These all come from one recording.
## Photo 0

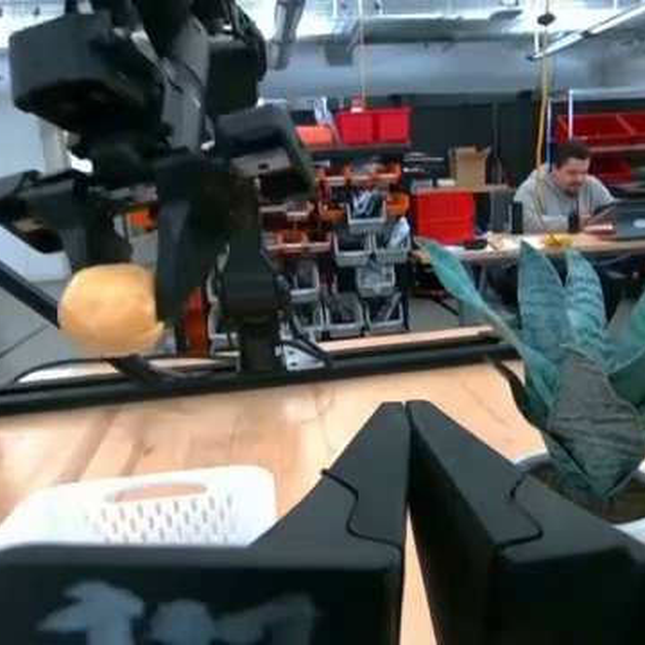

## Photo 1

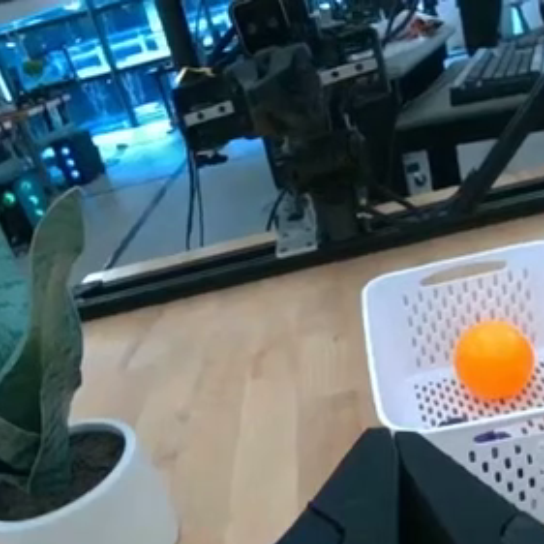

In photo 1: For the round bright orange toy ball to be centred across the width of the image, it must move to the left.
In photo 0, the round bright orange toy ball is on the left.
